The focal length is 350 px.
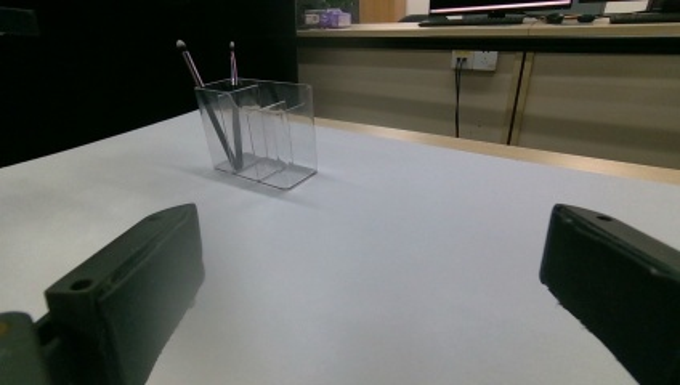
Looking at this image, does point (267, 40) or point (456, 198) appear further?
point (267, 40)

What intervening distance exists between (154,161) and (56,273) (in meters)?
0.23

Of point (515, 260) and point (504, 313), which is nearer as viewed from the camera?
point (504, 313)

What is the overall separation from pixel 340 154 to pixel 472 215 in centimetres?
19.7

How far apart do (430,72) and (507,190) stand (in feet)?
4.13

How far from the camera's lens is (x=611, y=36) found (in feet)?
2.85

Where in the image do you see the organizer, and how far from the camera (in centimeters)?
(260, 133), 35.5 centimeters

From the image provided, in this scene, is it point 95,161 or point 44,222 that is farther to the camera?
point 95,161

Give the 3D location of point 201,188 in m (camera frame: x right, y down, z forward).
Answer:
(-0.155, -0.003, 0.390)

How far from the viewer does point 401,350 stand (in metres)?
0.20

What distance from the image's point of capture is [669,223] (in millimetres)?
286

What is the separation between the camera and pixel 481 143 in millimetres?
523

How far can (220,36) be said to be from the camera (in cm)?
110.4

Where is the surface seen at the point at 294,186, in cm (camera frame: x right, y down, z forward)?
(-4.9, -0.5, 38.1)

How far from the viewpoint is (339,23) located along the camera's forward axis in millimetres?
1789

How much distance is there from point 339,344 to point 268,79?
1.27 metres

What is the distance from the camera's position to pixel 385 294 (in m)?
0.23

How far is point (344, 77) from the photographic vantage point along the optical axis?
1702 millimetres
